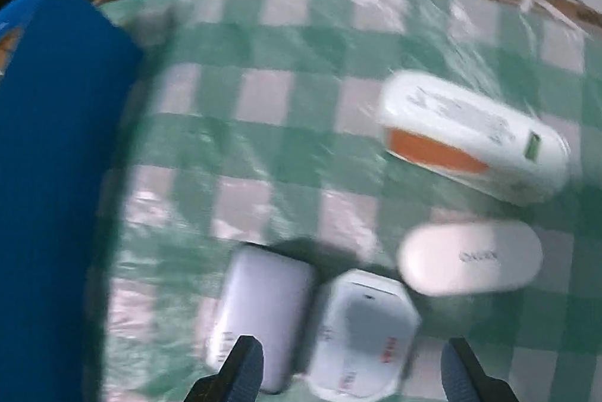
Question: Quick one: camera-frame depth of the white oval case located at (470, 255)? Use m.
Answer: 0.173m

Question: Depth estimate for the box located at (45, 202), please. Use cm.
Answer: 16.4cm

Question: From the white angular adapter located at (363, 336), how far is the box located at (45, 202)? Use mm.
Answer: 205mm

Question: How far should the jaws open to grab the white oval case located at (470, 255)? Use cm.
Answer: 3.7cm

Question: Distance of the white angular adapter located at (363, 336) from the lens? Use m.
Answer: 0.179m

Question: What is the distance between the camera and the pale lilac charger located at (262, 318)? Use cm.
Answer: 16.3cm

